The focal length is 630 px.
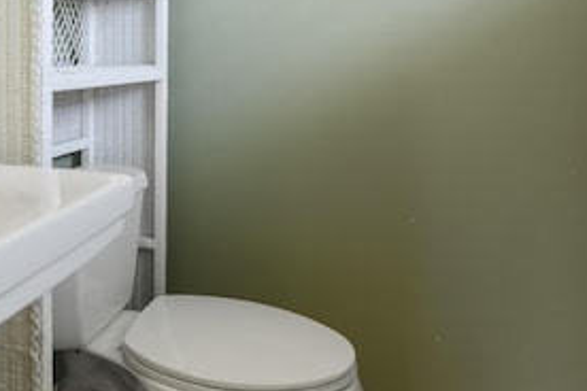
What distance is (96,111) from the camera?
162cm

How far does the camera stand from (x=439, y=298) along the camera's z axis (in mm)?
1653

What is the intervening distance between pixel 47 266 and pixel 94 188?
6.4 inches

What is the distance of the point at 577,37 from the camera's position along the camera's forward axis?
1.51 metres

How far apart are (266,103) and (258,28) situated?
0.19 meters

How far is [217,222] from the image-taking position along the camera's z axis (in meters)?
1.70

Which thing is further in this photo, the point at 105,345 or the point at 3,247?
the point at 105,345

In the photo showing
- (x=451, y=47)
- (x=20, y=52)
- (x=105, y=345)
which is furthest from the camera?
(x=451, y=47)

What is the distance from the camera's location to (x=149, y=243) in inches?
63.6

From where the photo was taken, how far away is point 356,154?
5.30 feet

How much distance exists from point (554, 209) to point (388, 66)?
483mm

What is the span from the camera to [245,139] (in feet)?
5.41

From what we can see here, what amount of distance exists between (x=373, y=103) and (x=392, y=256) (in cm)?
38

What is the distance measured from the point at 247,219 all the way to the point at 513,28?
772 millimetres

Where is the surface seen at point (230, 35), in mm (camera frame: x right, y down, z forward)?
(-168, -422, 1619)

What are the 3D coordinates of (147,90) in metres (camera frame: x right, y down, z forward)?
(-0.39, -0.28, 1.61)

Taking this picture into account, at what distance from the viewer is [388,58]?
1568mm

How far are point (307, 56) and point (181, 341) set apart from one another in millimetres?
762

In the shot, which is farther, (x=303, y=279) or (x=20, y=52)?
(x=303, y=279)

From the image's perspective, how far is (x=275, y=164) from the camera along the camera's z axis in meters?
1.65

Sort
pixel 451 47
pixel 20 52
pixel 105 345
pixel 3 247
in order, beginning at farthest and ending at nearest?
pixel 451 47
pixel 105 345
pixel 20 52
pixel 3 247

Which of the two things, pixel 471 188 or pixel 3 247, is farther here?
pixel 471 188

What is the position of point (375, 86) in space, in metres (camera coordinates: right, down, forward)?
(0.19, -0.27, 1.58)
